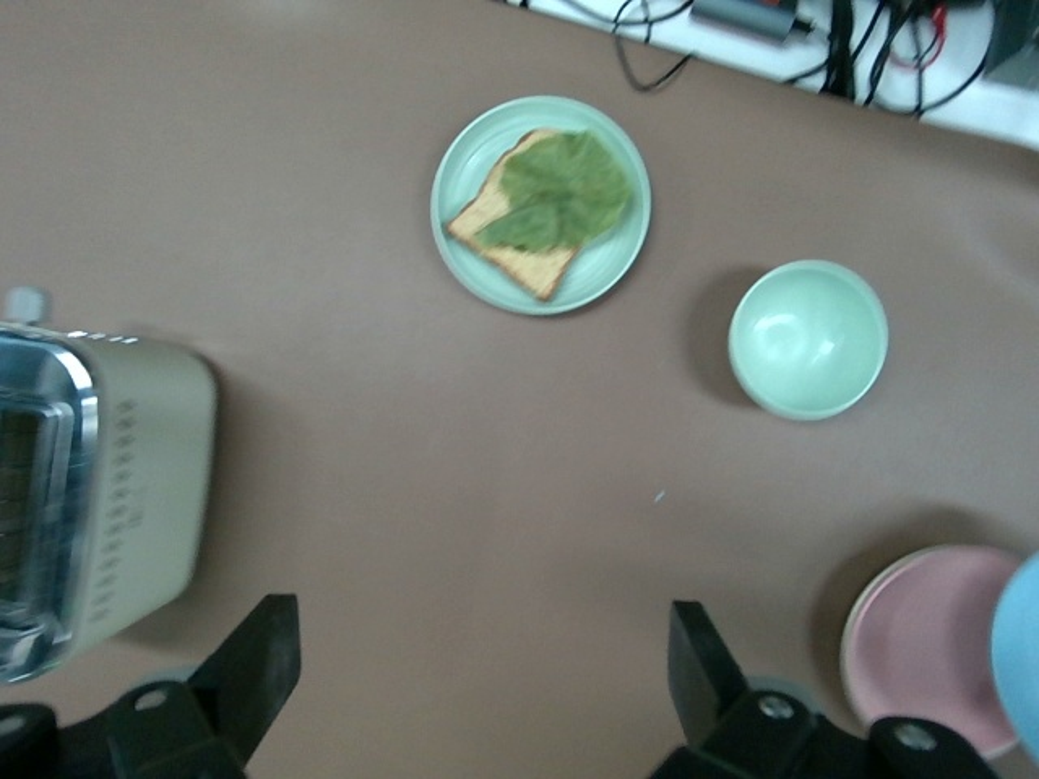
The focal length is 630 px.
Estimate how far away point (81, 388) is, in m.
0.441
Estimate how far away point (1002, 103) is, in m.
0.590
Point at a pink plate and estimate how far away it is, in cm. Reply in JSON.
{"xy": [914, 648], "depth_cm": 56.7}
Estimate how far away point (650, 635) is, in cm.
59.7
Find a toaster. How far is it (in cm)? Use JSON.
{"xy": [106, 414], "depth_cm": 45.1}
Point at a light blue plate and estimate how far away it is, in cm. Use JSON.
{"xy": [604, 260], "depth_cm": 59.5}
